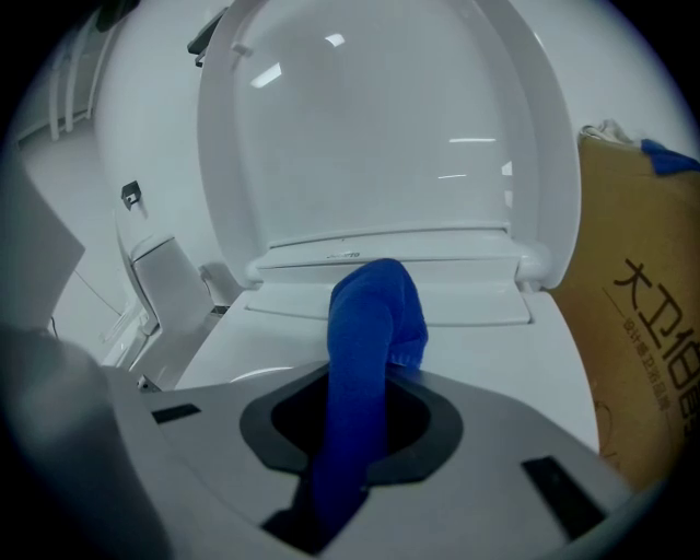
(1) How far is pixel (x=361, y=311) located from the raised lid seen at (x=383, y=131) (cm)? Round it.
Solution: Roughly 16 cm.
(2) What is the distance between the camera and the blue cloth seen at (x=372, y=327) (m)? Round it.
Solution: Close to 0.08 m.
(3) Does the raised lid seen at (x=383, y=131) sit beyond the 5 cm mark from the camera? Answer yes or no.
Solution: yes
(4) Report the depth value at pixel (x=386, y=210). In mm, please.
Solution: Somewhere near 161 mm.
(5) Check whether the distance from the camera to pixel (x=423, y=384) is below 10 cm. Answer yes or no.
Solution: yes
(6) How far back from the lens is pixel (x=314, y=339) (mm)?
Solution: 139 mm from the camera.
